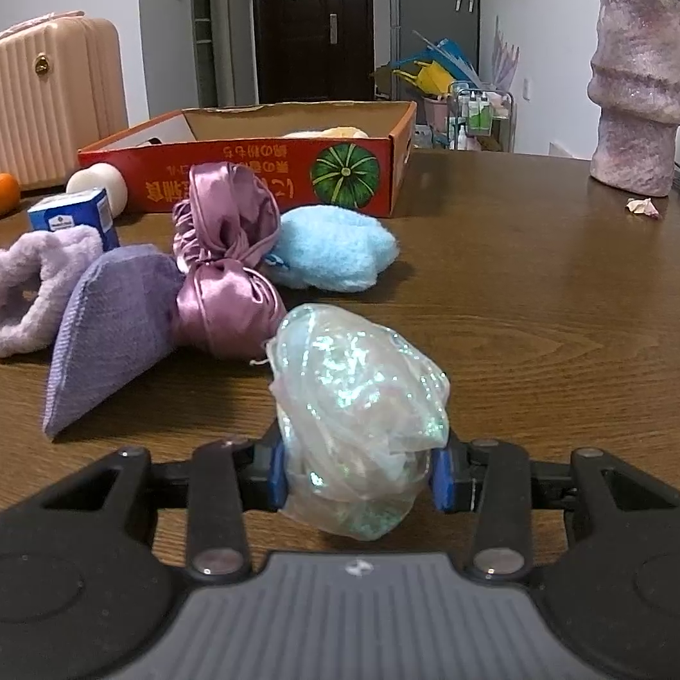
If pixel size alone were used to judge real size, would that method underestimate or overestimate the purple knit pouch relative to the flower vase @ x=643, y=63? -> Overestimate
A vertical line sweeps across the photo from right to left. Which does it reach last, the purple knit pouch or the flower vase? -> The purple knit pouch
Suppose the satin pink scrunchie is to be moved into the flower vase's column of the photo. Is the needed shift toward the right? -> Yes
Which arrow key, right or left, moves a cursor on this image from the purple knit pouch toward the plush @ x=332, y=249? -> Right
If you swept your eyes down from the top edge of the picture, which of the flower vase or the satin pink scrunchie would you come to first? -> The flower vase
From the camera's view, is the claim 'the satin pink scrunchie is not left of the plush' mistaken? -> Yes
